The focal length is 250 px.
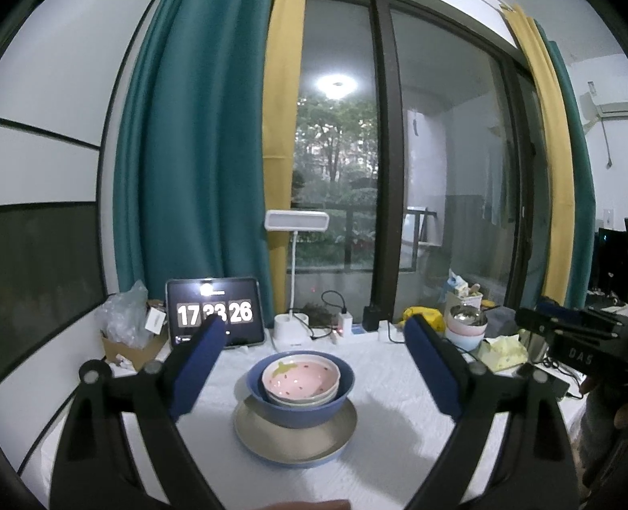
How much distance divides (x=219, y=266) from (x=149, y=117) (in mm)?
462

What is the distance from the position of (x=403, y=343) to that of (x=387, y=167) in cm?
54.6

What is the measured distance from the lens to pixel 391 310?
0.84 meters

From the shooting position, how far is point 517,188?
940 mm

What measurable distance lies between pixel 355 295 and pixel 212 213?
559 mm

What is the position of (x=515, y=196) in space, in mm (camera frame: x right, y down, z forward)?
(1075, -308, 959)

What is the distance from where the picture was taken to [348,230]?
820 millimetres

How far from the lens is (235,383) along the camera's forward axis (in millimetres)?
443

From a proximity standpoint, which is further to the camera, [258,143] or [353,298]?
[353,298]

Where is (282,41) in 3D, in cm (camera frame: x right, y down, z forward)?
(-8.6, -58.4, 48.4)

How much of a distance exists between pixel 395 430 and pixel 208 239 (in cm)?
60.8

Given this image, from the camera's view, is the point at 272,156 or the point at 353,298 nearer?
the point at 272,156

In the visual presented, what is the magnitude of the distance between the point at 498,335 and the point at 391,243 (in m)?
0.46

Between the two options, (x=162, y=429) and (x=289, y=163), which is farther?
(x=289, y=163)

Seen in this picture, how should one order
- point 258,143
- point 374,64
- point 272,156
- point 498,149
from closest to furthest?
point 258,143, point 272,156, point 374,64, point 498,149

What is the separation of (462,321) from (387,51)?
0.95 meters

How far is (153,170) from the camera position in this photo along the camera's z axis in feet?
1.65

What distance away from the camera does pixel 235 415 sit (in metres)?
0.32

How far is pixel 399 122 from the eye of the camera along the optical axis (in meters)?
0.71

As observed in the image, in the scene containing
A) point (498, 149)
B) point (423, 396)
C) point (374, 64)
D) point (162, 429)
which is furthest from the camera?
point (498, 149)

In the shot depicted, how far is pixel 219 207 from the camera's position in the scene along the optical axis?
1.938 feet

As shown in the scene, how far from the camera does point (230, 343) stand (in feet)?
1.84

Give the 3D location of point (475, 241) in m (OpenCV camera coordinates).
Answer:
(0.725, -0.058, 0.933)
